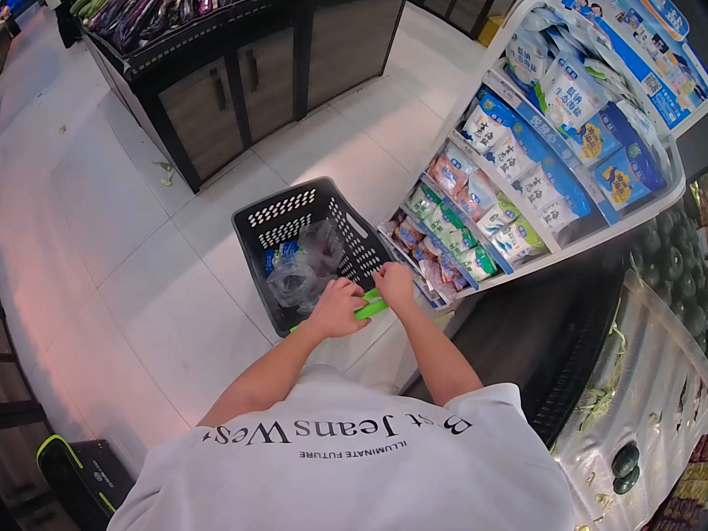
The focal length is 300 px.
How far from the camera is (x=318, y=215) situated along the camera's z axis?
1.248m

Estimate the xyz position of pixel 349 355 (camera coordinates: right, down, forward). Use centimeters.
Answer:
(-1.9, 42.6, 137.4)

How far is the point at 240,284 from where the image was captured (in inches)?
53.11

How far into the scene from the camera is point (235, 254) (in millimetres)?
1394

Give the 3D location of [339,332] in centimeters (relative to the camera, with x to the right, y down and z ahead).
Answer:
(-2.6, 11.9, 52.1)

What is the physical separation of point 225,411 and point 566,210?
0.863 meters

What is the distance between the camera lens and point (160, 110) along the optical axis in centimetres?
85.7

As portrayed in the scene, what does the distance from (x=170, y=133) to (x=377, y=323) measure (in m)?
1.281

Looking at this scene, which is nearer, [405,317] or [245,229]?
[405,317]

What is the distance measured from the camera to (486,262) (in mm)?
1088

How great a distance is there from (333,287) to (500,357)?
2.491ft

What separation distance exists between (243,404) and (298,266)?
865 millimetres

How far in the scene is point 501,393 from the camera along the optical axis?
0.308 m

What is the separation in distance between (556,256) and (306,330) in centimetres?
72.3

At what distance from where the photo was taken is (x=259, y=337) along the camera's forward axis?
1331 mm

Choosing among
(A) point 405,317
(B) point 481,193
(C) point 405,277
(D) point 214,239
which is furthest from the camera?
(D) point 214,239

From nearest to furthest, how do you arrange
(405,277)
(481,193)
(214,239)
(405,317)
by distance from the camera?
(405,317), (405,277), (481,193), (214,239)

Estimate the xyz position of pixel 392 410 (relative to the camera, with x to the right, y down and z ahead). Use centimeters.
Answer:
(4.3, 15.1, 28.7)

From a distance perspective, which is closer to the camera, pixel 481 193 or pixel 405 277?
pixel 405 277

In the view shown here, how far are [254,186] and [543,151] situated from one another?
1.354 metres

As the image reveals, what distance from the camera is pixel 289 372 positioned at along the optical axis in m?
0.398

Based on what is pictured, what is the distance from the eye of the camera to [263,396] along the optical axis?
0.336 metres
